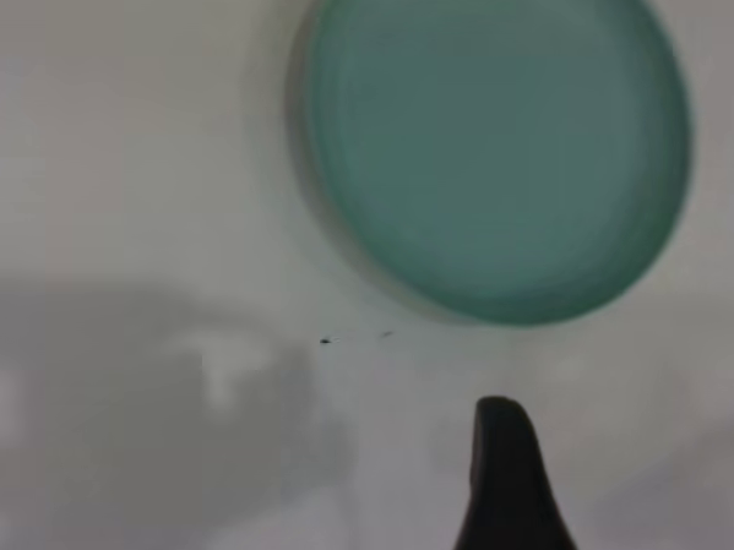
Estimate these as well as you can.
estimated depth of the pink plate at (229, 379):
Not in frame
shallower of the spot at (694, 457) and the spot at (310, 489):
The spot at (310, 489)
